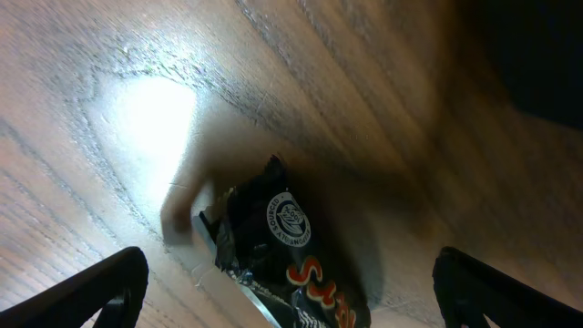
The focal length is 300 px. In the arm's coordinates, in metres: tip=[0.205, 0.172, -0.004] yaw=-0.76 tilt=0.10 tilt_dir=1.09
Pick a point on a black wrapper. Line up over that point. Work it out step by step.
Black wrapper: at (256, 229)
Going straight down, the gripper lands at: (288, 271)
Offset right in the image ≈ -0.009 m
Offset up in the image ≈ 0.022 m
Image right, in the arm's axes = (cos(yaw), sin(yaw)) = (cos(-0.76), sin(-0.76)) = (0.725, -0.689)
Image up, in the arm's axes = (-sin(yaw), cos(yaw)) = (0.689, 0.725)
Move = offset right · image right + offset up · image up = -0.009 · (0.725, -0.689) + 0.022 · (0.689, 0.725) = (0.009, 0.022) m
Goal = tip + move = (0.205, 0.172) + (0.009, 0.022) = (0.214, 0.194) m
Length of the move = √(0.009² + 0.022²) = 0.024 m
Already lined up (within 0.02 m)? 0.024 ≥ 0.02, so no
